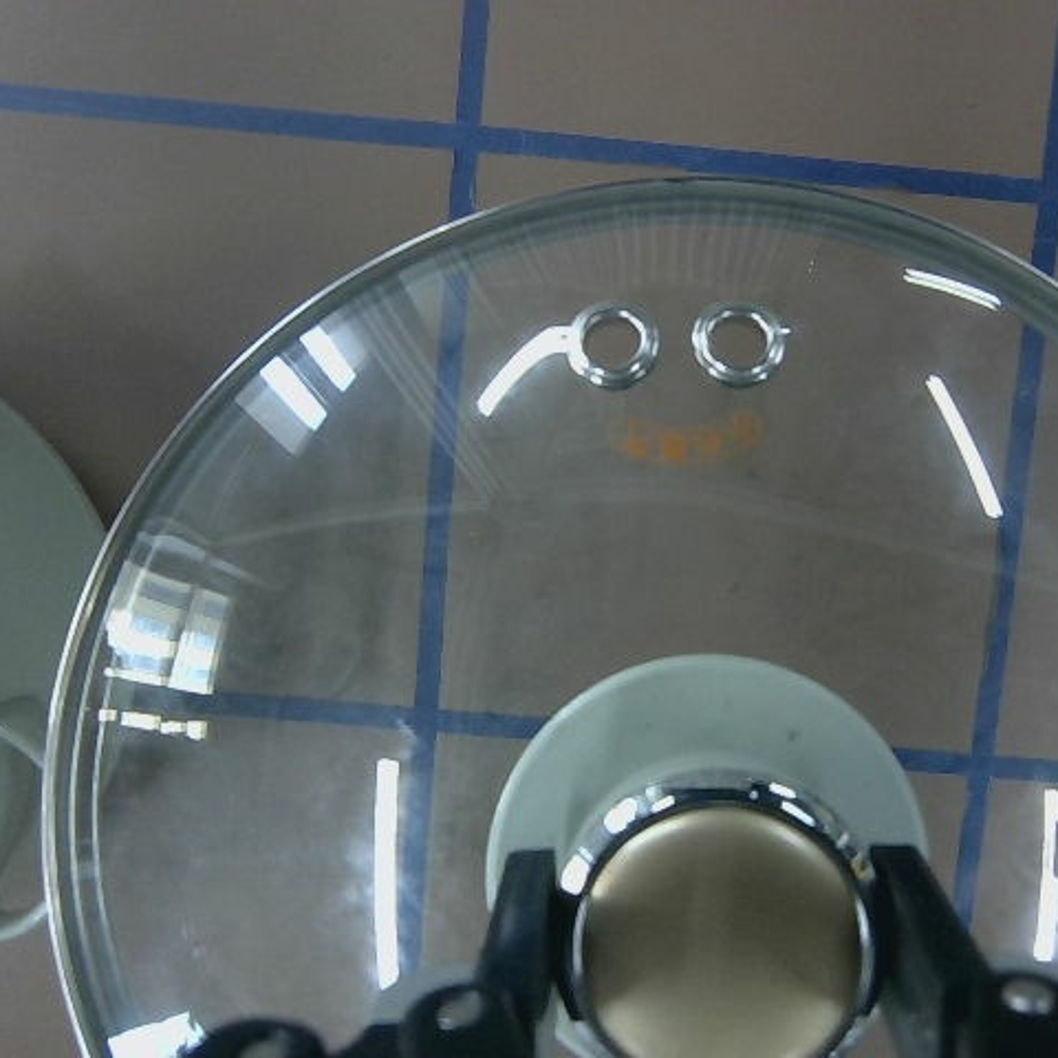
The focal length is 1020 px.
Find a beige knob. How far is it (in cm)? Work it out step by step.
Position in the image: (719, 935)
Edges: (578, 931), (860, 931)
Apparent span = 860 − 578 = 282 px
True span ≈ 3.7 cm
Distance = focal length × true span / apparent span = 1020 × 3.7 / 282 = 13.4 cm
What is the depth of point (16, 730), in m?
0.304
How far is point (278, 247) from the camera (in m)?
0.404
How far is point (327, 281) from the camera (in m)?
0.406
